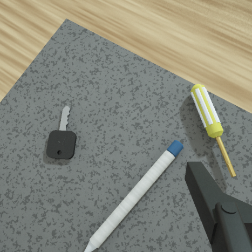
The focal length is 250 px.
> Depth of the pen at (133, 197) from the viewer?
194 mm
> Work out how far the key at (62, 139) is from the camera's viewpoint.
221 mm
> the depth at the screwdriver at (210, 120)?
200 mm
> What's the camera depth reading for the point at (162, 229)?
193 mm
